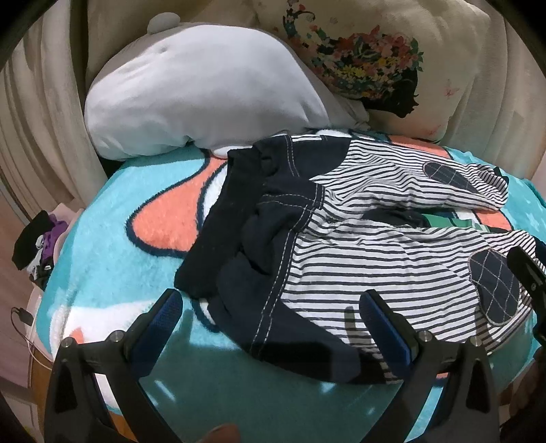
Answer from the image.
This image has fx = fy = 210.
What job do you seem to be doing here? Probably folding or picking up clothing.
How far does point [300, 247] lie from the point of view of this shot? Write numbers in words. Six inches.
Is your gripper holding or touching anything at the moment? My gripper doesn't appear to be holding anything.
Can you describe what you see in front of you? A dark and striped long-sleeved garment lies spread on a bed with a patterned cover, with pillows and curtains behind it and black gripper fingers in the foreground.
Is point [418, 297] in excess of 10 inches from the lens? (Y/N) N.
